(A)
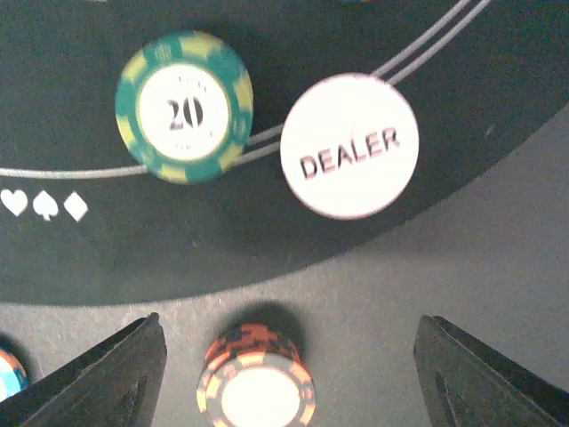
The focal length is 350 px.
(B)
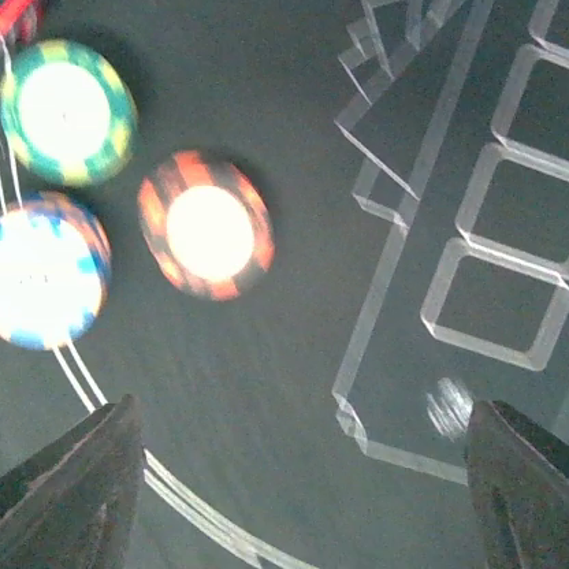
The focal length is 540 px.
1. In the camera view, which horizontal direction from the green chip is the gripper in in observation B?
Right
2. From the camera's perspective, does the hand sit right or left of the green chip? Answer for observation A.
Right
